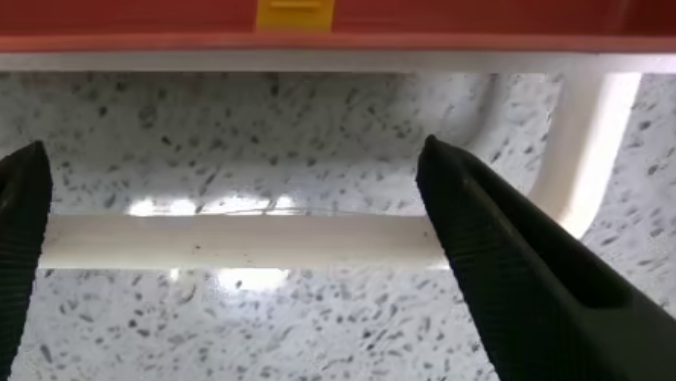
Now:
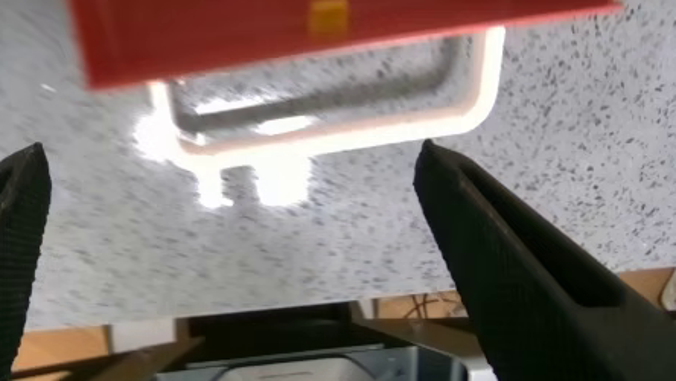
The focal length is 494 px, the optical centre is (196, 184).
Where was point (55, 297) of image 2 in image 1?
out of view
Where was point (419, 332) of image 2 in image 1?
out of view
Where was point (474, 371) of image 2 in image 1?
out of view
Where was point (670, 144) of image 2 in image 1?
out of view
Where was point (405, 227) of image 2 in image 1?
out of view
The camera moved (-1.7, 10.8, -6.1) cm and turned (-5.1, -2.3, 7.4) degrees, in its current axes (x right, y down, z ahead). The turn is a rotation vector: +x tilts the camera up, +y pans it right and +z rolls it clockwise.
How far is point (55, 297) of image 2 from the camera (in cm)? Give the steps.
In image 1: out of view, so can't triangulate
Estimated depth: about 29.2 cm
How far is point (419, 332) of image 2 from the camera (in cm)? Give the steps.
In image 1: out of view, so can't triangulate
Estimated depth: about 39.6 cm
